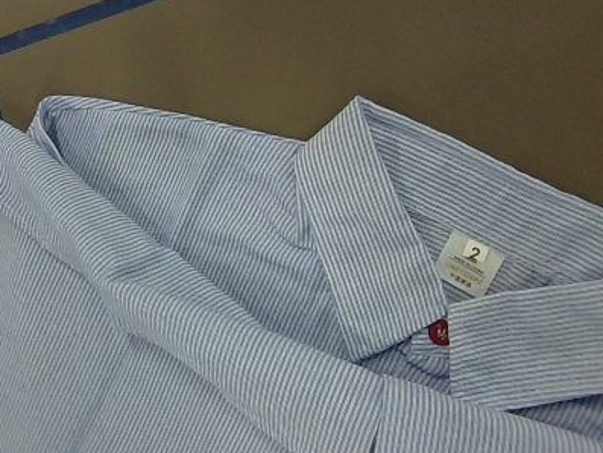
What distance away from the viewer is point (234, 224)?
36.8 centimetres

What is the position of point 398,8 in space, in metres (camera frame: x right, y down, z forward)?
(0.045, -0.102, 0.329)

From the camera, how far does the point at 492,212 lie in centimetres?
32.6

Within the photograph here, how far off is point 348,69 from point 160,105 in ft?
0.347

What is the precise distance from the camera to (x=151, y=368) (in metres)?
0.387

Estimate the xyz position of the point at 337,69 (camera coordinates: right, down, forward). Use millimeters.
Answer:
(18, -77, 342)

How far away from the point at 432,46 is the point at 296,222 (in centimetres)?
10.7

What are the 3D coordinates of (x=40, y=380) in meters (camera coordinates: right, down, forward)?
(-0.156, 0.092, 0.414)

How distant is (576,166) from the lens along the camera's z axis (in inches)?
12.36

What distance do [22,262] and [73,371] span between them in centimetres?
7.3

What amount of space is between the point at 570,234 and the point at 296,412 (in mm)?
151

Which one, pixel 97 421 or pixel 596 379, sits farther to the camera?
pixel 97 421

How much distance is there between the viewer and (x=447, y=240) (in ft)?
1.098

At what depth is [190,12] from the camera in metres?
0.362

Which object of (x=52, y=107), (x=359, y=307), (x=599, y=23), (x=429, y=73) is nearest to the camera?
(x=599, y=23)

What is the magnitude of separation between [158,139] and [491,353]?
0.659 feet

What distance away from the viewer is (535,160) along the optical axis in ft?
1.047

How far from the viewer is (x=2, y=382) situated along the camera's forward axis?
1.387ft

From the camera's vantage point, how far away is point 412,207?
13.29 inches

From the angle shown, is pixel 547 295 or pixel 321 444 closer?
pixel 547 295

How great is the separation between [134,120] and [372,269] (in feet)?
0.503

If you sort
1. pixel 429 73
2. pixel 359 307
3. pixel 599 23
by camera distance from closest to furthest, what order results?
pixel 599 23 → pixel 429 73 → pixel 359 307

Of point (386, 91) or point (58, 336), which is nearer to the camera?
point (386, 91)
